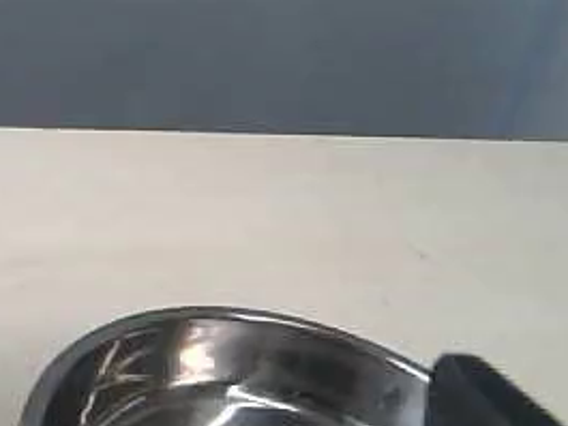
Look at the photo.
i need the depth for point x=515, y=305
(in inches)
27.5 in.
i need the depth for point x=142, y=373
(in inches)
19.2 in.
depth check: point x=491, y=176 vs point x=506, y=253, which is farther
Point x=491, y=176.
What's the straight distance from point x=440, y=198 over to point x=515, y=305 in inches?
5.8 in.
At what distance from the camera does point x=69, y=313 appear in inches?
21.5 in.
